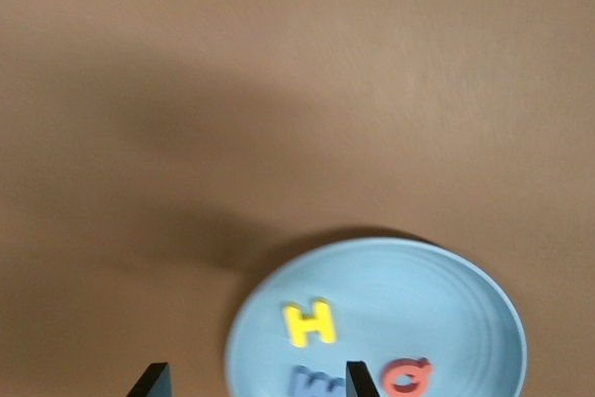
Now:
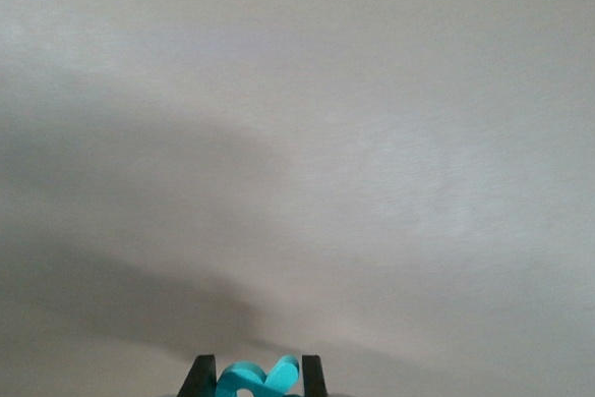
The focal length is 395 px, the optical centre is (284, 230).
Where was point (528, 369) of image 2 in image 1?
[101, 78]
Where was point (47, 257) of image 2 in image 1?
out of view
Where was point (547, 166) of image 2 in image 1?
out of view
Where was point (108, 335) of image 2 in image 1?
out of view
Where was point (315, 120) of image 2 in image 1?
out of view
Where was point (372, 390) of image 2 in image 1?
out of view
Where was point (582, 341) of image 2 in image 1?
[141, 45]
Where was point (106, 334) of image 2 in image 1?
out of view
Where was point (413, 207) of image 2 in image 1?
out of view
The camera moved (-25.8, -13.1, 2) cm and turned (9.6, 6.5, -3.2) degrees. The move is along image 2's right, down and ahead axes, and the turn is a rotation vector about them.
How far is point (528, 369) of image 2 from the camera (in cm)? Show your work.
Same point in image 1: (101, 78)
Lens distortion: small
Corrected for the turn = (101, 78) rotated by (-9.6, -6.5, 3.2) degrees = (62, 132)
Disparity in x = 62 − 528 = -466 px
Pixels from centre = 62 − 284 = -222 px
Depth = (focal length × move right − pixels from centre × move ahead) ÷ disparity = (395 × (-25.8) − (-222) × 2) ÷ (-466) = (-10191 − (-444)) ÷ (-466) = -9747 ÷ (-466) = 20.9 cm
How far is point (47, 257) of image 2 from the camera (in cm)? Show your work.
Same point in image 1: out of view, so can't triangulate
Depth by eye ≈ 18.6 cm
